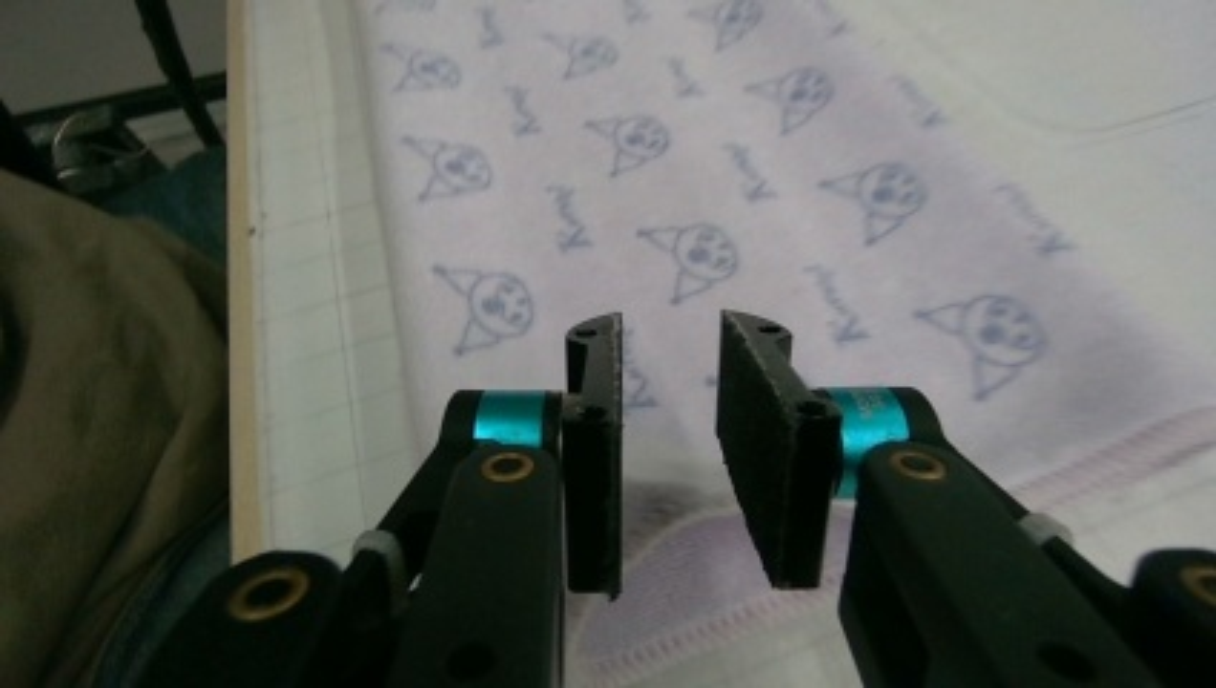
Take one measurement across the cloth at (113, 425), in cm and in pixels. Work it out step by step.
Real size ≈ 17.4 cm
Opposite edges: (113, 219), (113, 626)
Size in the image = 626 - 219 = 407 px
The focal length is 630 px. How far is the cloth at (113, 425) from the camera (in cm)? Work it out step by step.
Distance = focal length × real size / size in the image = 630 × 17.4 / 407 = 26.9 cm
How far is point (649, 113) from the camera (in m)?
0.236
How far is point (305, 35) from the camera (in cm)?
27.9
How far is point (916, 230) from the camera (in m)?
0.199
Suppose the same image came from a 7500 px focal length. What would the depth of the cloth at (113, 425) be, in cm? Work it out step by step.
Distance = focal length × real size / size in the image = 7500 × 17.4 / 407 = 320.6 cm
